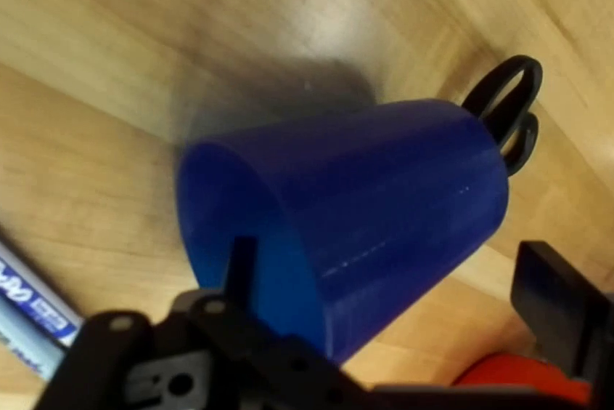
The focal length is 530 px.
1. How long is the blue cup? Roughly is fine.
11 cm
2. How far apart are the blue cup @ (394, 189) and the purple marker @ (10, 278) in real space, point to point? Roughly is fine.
12 cm
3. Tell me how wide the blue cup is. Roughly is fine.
7 cm
